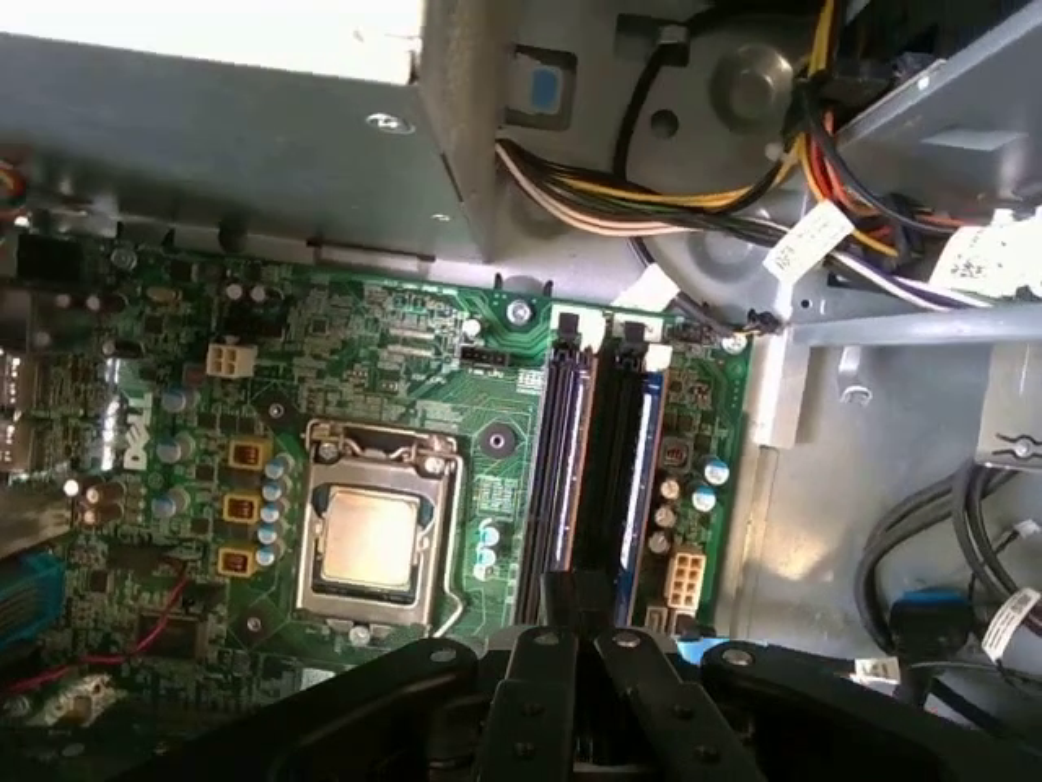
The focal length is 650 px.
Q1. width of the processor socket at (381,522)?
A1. 5.0 cm

